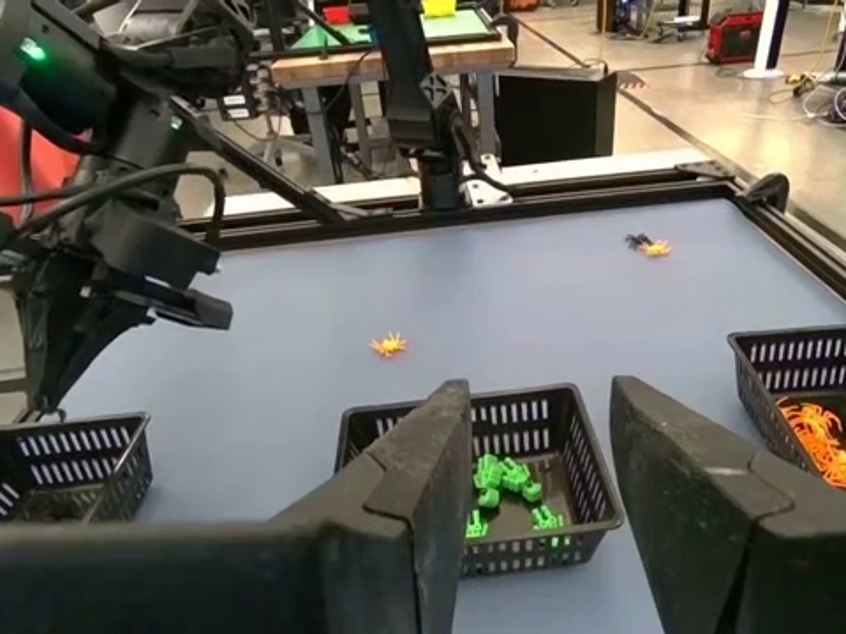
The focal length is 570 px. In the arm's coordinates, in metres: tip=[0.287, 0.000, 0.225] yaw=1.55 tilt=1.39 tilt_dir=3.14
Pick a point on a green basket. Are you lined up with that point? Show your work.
Green basket: at (512, 462)
Where the gripper would land if lowered straight down: below the image
Error right in the image ≈ -0.005 m
Error up in the image ≈ 0.197 m
Image right, in the arm's axes = (cos(yaw), sin(yaw)) = (cos(1.55), sin(1.55)) = (0.021, 1.000)
Image up, in the arm's axes = (-sin(yaw), cos(yaw)) = (-1.000, 0.021)
Move = error right * image right + error up * image up = -0.005 * (0.021, 1.000) + 0.197 * (-1.000, 0.021) = (-0.197, -0.001) m
New position = tip + move = (0.287, 0.000) + (-0.197, -0.001) = (0.090, -0.001) m
Length of the move = sqrt((-0.197)^2 + (-0.001)^2) = 0.197 m
Lined up (within 0.02 m)? 0.197 >= 0.02, so no
